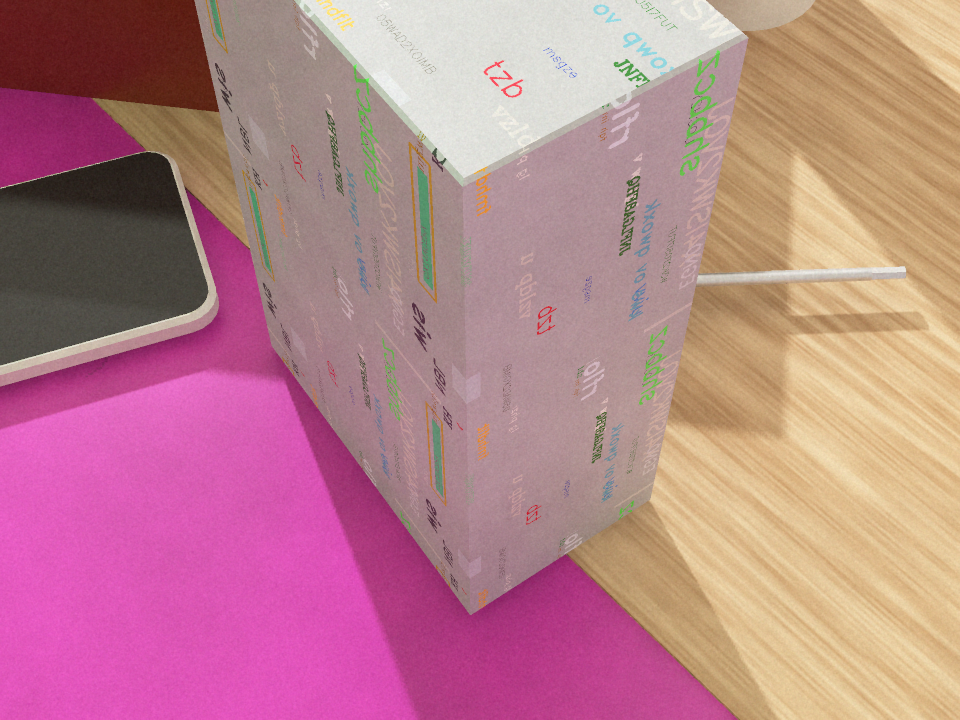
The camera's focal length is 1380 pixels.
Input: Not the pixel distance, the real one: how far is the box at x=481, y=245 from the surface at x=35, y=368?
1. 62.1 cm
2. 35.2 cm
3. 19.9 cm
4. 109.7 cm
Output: 3.
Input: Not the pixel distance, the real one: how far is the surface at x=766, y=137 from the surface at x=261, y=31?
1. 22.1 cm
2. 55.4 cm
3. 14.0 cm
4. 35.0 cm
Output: 1.
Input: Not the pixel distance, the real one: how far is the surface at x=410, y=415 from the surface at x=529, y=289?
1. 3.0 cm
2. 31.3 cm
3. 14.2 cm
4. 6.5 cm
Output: 4.
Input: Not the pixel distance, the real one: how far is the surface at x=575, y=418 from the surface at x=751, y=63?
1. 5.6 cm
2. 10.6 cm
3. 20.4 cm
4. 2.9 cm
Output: 3.
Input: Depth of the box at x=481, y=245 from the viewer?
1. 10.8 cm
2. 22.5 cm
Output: 2.
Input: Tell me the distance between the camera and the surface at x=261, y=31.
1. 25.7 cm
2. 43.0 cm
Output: 1.
